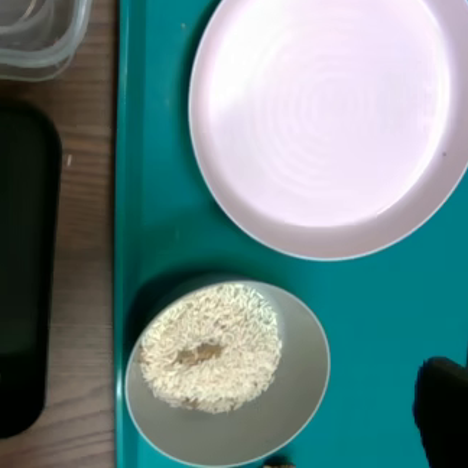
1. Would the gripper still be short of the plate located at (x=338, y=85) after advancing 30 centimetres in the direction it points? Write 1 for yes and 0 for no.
0
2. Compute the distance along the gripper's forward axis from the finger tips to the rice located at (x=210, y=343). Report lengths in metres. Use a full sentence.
Along the gripper's pointing direction, the rice located at (x=210, y=343) lies ahead of the fingertips by 0.154 metres.
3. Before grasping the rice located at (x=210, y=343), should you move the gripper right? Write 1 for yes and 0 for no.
1
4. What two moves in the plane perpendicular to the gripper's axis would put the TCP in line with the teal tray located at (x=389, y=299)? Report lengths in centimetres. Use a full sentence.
Aligning the claw with the teal tray located at (x=389, y=299) in gripper coordinates takes 13.9 centimetres right and 13.1 centimetres down.
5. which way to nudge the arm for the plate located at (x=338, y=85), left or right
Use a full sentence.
Aligning the TCP with the plate located at (x=338, y=85) requires a shift to the right.
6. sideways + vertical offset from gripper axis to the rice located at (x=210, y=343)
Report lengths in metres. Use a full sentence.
The sideways and vertical offset from the gripper's axis to the rice located at (x=210, y=343) is 0.011 metres right and 0.130 metres down.
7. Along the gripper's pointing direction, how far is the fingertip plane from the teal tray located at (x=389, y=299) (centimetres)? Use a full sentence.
The forward distance from the fingertips along the approach axis to the teal tray located at (x=389, y=299) is 19.9 centimetres.
